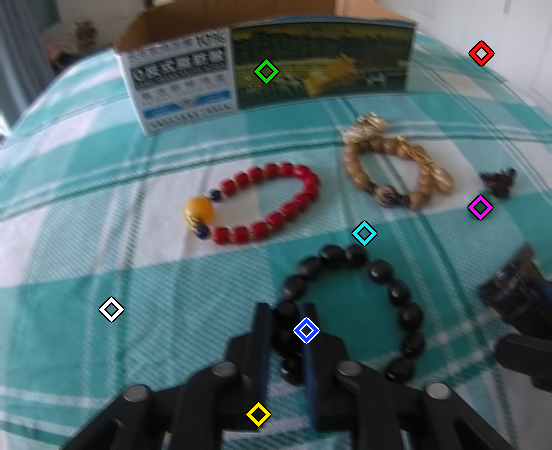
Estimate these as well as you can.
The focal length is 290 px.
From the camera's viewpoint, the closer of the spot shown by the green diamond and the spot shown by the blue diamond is the spot shown by the blue diamond.
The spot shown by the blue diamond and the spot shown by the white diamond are 10.2 cm apart.
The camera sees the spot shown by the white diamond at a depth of 12.8 cm.
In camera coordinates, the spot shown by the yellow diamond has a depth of 6.4 cm.
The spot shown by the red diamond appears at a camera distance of 149.0 cm.
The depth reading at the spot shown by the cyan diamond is 15.4 cm.
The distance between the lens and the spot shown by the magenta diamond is 15.9 cm.
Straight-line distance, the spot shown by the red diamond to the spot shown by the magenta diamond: 235.0 cm.
